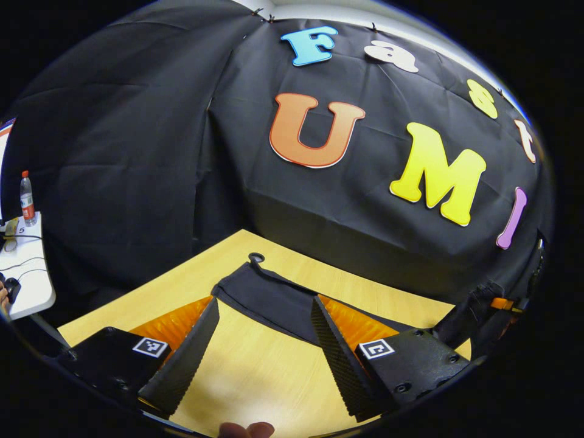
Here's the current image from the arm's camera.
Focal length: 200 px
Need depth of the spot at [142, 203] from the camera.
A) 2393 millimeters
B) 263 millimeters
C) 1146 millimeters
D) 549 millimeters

D)

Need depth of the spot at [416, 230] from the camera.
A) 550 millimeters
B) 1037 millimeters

A)

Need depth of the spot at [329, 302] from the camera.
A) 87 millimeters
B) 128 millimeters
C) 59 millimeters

B)

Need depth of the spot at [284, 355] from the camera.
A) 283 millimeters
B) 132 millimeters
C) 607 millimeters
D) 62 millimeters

A)

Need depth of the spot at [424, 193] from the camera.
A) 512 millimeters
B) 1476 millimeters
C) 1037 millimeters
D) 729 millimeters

A)

